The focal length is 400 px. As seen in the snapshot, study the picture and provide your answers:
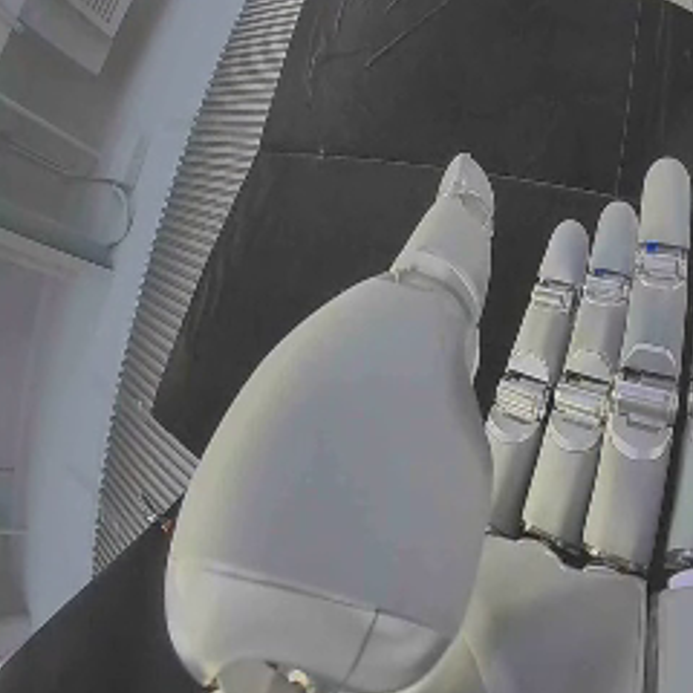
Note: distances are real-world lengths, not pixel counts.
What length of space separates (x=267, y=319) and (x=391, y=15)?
77.1 cm

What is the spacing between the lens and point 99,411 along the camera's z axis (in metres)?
1.59

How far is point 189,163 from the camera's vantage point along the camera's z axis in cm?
147.7

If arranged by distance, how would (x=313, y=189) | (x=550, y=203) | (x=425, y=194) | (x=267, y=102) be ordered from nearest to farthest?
(x=550, y=203)
(x=425, y=194)
(x=313, y=189)
(x=267, y=102)

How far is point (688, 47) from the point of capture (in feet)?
1.63

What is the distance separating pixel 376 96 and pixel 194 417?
911 millimetres

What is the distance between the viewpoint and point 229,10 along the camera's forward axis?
1.53 meters

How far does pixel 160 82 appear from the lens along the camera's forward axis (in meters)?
1.58

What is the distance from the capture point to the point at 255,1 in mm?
1433

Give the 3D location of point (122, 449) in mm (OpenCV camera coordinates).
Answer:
(-926, 337, 1491)

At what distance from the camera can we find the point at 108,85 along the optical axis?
1.63m

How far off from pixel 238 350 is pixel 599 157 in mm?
985

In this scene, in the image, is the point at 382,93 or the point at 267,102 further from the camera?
the point at 267,102

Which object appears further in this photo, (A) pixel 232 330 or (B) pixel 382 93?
(A) pixel 232 330

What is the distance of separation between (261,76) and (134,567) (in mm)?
1273

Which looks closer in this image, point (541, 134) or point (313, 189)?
point (541, 134)

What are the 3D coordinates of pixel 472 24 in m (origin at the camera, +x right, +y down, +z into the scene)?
(0.288, -0.653, 0.812)

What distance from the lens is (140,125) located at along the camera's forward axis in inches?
62.85

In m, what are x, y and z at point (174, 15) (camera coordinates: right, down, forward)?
(-0.905, -1.233, 1.578)

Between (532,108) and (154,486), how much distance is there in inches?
58.77

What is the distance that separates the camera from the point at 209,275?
123.9cm

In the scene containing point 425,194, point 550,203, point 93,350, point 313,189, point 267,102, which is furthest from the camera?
point 93,350

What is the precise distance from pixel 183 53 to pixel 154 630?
5.818 ft
